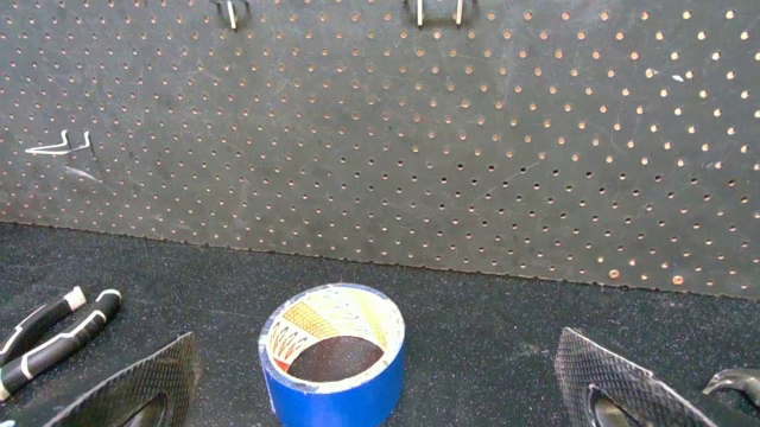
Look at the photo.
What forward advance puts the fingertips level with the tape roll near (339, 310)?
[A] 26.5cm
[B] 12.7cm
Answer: B
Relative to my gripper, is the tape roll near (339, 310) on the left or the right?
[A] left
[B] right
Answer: A
